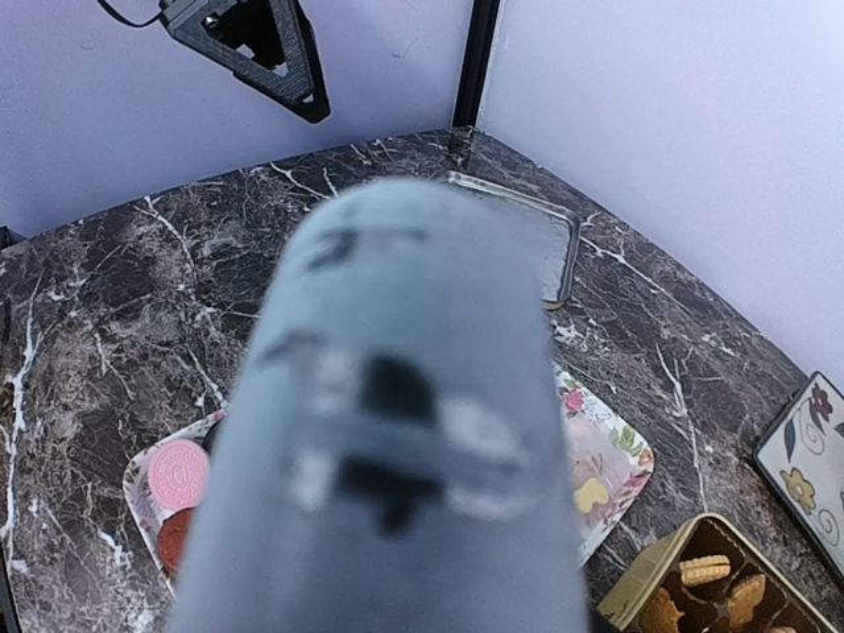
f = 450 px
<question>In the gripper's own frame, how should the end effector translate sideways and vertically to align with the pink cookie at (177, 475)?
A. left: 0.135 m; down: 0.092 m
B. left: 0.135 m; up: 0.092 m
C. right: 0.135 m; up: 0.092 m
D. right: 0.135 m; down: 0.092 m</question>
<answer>A.</answer>
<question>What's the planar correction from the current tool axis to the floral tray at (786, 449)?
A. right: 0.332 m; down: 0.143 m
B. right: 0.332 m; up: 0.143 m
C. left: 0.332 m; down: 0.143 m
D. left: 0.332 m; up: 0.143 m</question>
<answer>A.</answer>
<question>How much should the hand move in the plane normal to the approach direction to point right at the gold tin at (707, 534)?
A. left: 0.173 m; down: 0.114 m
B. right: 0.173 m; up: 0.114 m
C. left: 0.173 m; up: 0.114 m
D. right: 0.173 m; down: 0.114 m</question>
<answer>D.</answer>
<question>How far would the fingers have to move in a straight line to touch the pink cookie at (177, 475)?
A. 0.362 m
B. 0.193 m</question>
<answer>B.</answer>
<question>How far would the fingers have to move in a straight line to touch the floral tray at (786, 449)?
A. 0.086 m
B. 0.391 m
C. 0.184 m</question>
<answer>B.</answer>
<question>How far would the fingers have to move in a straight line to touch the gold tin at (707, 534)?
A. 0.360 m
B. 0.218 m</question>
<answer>B.</answer>
